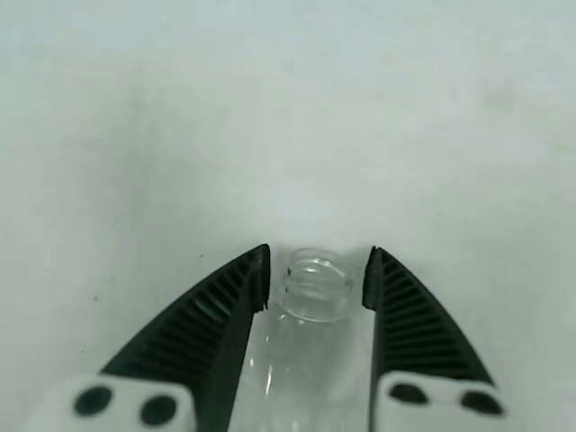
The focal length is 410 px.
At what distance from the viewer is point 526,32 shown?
107mm

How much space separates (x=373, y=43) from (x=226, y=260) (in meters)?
0.083

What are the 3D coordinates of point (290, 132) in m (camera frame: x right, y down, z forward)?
(0.002, -0.024, 0.123)

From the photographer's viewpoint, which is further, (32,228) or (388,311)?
(32,228)

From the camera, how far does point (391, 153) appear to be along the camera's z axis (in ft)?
0.401

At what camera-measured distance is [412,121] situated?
11.8 centimetres

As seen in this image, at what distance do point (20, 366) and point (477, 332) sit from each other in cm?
18.2

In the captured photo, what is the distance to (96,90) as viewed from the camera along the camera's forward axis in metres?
0.126

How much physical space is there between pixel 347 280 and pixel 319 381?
4.5 centimetres

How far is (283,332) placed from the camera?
15.1cm

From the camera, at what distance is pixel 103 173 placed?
0.136 meters

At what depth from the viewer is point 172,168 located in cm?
13.2

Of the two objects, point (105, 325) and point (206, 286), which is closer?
point (206, 286)

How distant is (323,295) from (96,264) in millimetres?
82

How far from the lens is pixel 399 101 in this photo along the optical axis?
117mm

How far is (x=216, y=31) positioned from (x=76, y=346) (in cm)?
13.1

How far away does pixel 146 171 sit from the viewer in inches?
5.26

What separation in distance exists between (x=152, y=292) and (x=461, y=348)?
106 millimetres

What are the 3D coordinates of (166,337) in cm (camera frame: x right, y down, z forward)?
(-2.7, 2.9, 9.4)

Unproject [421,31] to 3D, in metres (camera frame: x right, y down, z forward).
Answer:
(0.037, -0.048, 0.110)
